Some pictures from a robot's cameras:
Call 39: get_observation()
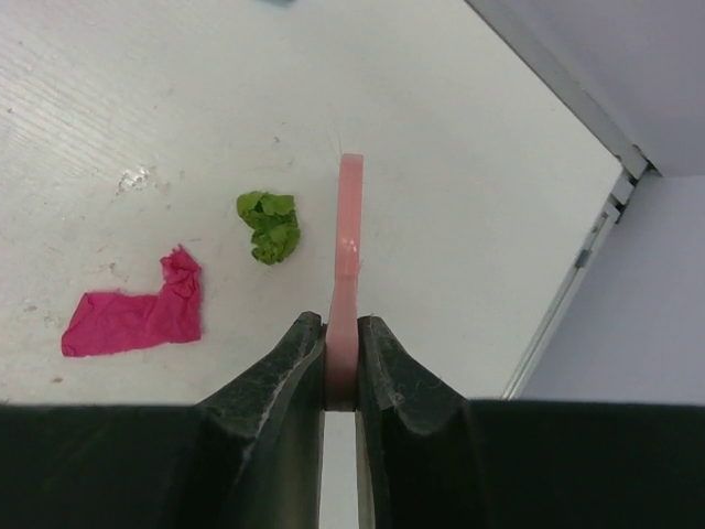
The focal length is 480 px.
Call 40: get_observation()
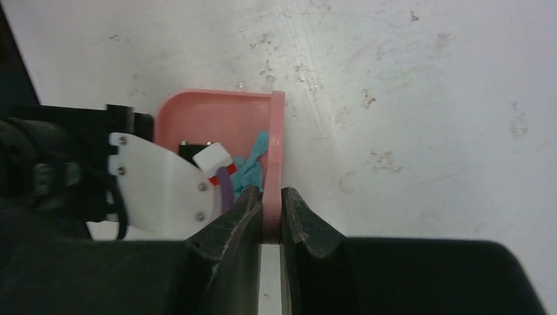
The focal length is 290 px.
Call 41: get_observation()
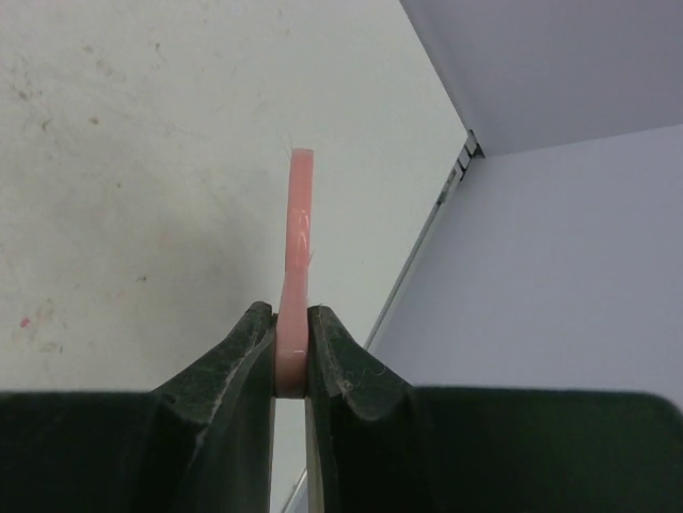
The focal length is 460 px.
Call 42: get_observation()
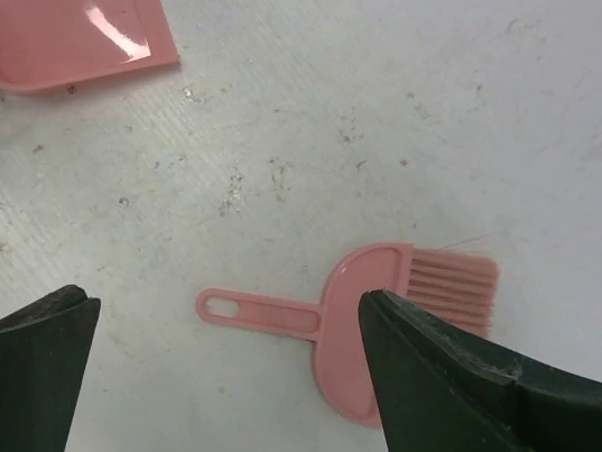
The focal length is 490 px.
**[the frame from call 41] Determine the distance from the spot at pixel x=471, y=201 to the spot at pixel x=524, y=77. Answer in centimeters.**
15.6 cm

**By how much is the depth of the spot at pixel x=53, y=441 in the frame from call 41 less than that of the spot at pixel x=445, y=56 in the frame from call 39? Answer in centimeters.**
32.1 cm

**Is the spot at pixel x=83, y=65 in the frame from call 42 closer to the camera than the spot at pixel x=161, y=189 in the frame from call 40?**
No

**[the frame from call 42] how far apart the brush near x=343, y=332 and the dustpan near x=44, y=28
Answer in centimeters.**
27.4 cm

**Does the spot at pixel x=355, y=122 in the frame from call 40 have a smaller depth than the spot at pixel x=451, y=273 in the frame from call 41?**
Yes

